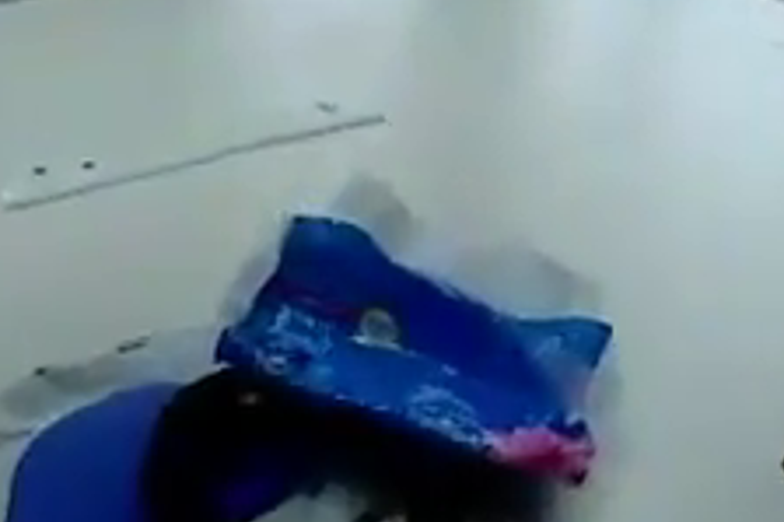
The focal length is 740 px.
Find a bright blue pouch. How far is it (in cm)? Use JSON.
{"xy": [351, 327], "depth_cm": 27.1}
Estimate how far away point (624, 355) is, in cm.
33.9
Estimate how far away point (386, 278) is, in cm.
27.8
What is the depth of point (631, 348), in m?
0.35
